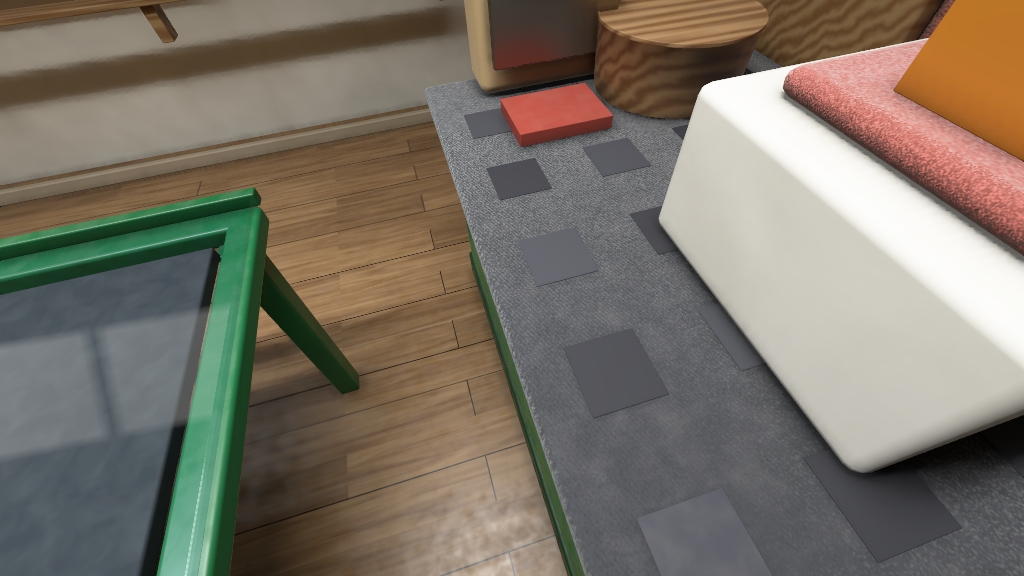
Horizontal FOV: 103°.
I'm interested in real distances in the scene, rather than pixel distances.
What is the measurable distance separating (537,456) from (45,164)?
3.30 metres

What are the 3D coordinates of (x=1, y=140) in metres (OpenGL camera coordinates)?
(-2.820, 0.815, -2.245)

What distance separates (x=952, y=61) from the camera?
0.41 m

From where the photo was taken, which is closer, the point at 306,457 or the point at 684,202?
the point at 684,202

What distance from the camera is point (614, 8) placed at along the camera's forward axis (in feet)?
3.38

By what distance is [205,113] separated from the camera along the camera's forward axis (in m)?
2.43

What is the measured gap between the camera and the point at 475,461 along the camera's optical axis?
133.0cm

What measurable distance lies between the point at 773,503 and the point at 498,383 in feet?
3.48

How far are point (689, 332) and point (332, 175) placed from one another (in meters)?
2.23

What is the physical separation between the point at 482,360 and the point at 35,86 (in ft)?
9.09

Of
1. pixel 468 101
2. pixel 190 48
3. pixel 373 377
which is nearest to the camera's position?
pixel 468 101

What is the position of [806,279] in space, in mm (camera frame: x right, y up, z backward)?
(358, 10, -495)

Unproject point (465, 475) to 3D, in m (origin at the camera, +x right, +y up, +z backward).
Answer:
(-0.149, -0.602, -1.305)

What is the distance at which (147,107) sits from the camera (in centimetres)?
232.3

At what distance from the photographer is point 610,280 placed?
731mm

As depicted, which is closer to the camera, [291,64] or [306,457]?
[306,457]

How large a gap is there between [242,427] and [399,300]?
43.70 inches

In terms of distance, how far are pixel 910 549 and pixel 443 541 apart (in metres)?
1.08

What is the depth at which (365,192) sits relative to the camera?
2.21 metres

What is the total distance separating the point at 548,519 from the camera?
1.22 m

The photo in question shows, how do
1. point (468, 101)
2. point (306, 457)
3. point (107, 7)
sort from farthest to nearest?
point (107, 7)
point (306, 457)
point (468, 101)

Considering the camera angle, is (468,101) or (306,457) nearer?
(468,101)

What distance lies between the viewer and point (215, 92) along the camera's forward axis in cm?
236.2
